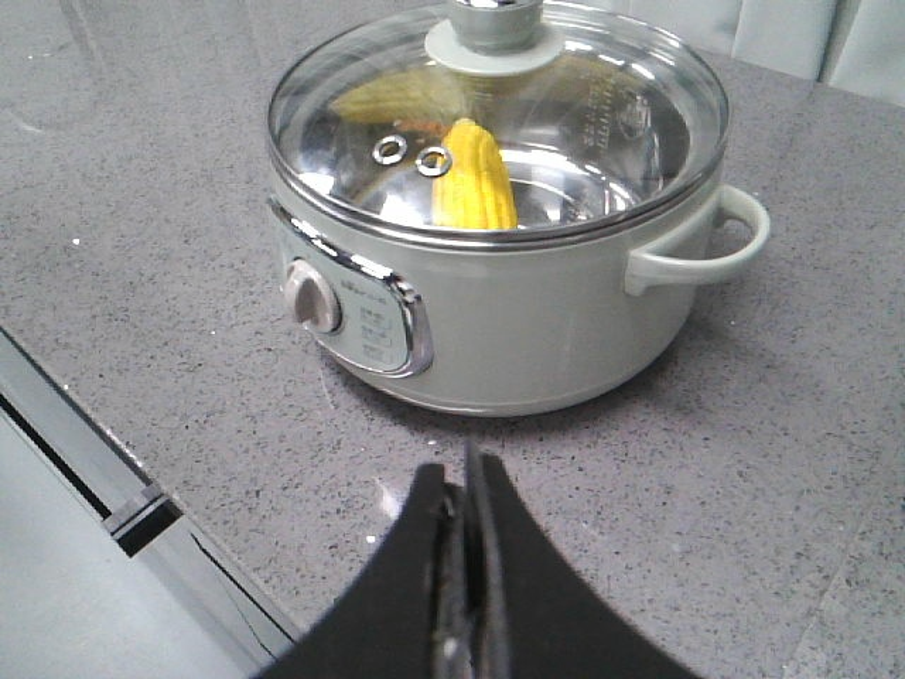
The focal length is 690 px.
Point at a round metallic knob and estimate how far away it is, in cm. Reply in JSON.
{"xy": [313, 303], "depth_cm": 34.3}
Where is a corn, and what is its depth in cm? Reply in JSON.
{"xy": [473, 197], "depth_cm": 35.1}
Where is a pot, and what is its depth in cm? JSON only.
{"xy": [475, 314], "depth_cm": 31.3}
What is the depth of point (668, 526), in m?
0.342
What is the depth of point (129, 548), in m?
0.387
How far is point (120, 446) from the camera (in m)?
0.390
